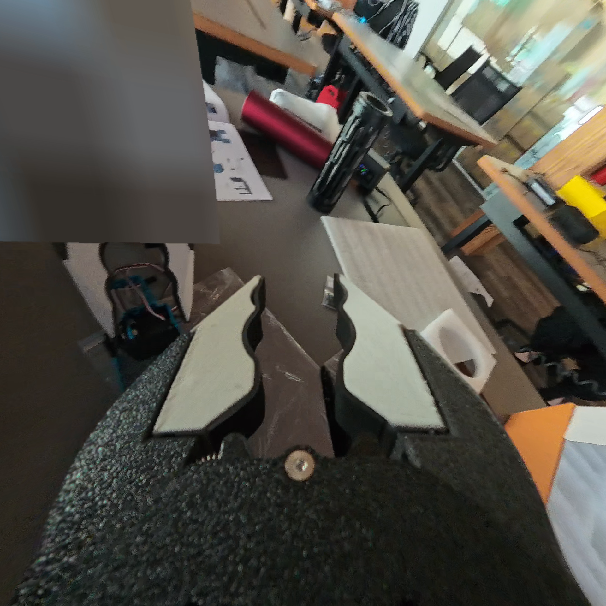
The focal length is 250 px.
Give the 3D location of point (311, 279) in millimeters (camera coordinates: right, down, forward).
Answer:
(13, -36, 392)

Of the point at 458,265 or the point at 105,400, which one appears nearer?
the point at 105,400

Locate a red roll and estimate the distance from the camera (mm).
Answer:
(282, 131), 509 mm

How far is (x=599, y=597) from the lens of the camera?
0.781ft

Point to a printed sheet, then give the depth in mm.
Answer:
(239, 173), 448 mm

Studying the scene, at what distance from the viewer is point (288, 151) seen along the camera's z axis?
21.74 inches

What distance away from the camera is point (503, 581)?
3.8 centimetres

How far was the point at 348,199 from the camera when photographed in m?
0.557

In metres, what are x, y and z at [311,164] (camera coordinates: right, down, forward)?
(0.018, -0.301, 0.553)

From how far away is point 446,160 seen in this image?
2047 mm

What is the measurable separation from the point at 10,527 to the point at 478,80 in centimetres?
296.9

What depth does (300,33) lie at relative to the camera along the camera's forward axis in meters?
2.494

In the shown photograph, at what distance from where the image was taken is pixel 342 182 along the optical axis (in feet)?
1.462

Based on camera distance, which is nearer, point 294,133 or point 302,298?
point 302,298

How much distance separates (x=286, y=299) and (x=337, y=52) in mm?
2707

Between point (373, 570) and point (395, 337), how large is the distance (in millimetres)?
62

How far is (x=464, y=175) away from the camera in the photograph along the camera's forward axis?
146.26 inches

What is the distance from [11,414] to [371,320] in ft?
0.914

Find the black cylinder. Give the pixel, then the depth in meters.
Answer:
[348, 151], 0.403 meters

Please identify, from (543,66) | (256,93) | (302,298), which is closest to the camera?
(302,298)
